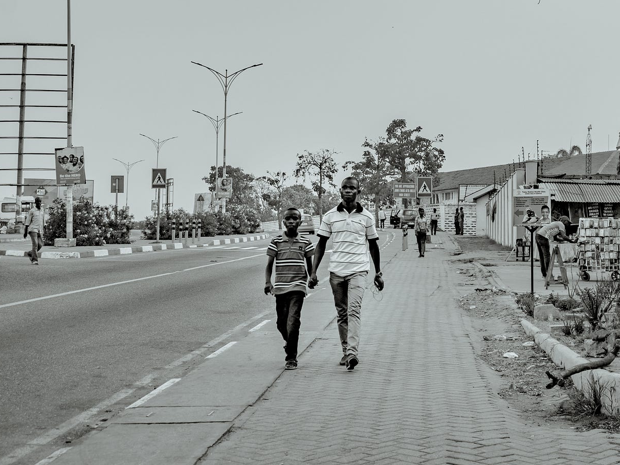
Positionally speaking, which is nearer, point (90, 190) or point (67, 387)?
point (67, 387)

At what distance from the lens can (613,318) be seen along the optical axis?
9.30m

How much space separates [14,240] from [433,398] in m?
38.1

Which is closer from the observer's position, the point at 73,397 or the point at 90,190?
the point at 73,397

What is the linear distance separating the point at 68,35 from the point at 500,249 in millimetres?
19986

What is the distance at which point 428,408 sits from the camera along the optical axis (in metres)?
5.74

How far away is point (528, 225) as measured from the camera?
56.3ft

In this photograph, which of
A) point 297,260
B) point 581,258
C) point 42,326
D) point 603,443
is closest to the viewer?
point 603,443

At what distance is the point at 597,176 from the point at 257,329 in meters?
20.8

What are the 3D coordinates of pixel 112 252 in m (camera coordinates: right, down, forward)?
(-7.50, 0.76, 28.34)

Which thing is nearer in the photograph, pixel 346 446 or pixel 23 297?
pixel 346 446

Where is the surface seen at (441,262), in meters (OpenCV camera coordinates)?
(4.64, 1.05, 26.07)

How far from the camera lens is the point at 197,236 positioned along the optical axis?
42.0 metres

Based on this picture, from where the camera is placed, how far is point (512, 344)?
9.34m

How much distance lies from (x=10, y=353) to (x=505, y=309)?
25.9ft

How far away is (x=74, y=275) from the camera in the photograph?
58.3 ft

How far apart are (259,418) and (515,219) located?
23706 mm

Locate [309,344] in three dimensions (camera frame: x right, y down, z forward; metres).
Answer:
(-0.01, 1.38, 9.13)

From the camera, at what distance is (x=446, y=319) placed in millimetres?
11518

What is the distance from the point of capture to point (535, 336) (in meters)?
9.25

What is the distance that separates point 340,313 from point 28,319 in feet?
16.4

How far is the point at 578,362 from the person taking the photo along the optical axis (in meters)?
6.78

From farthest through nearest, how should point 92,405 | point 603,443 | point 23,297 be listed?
point 23,297 > point 92,405 > point 603,443
